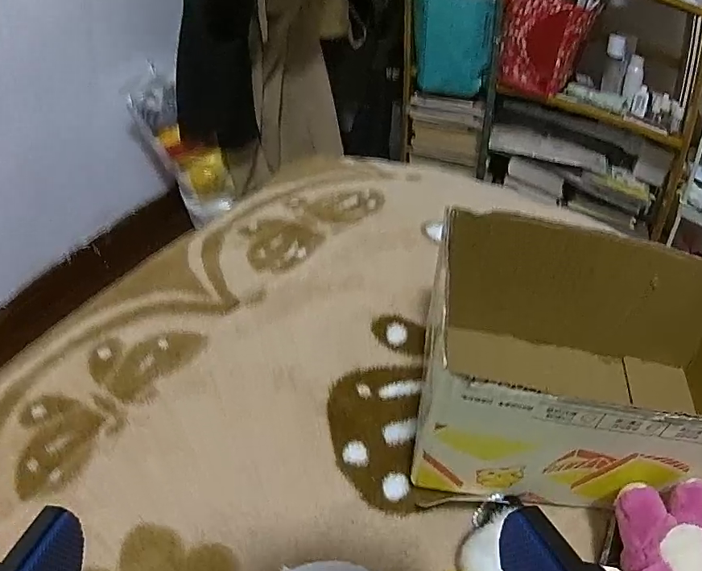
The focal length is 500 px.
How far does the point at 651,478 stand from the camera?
23.9 cm

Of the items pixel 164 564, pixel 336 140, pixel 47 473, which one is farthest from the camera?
pixel 336 140

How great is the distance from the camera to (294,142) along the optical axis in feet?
4.046

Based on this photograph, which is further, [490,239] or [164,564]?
[490,239]

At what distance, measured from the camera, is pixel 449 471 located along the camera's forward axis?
0.263 meters

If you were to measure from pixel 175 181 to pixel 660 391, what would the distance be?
132.5cm

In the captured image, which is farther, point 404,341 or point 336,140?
point 336,140

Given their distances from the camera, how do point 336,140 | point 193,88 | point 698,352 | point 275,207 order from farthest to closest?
1. point 336,140
2. point 193,88
3. point 275,207
4. point 698,352

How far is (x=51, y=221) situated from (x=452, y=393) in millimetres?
1153

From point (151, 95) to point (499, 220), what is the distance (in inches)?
40.87

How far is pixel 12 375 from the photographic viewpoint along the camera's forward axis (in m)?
0.349

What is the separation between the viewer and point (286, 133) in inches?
48.04

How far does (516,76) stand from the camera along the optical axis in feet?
3.374

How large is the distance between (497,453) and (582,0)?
3.432ft

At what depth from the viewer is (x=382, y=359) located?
361mm

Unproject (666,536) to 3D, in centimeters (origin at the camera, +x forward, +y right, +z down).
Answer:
(19.4, 16.9, 11.8)

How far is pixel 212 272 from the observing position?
1.523ft

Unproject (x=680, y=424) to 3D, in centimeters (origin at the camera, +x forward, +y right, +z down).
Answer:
(20.4, 16.9, 6.0)

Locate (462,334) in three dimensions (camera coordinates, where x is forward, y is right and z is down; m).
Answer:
(0.380, 0.087, 0.036)

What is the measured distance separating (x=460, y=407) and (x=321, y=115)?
1075 millimetres

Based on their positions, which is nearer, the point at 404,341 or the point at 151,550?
the point at 151,550

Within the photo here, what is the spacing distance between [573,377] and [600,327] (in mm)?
46

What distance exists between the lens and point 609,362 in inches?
14.36
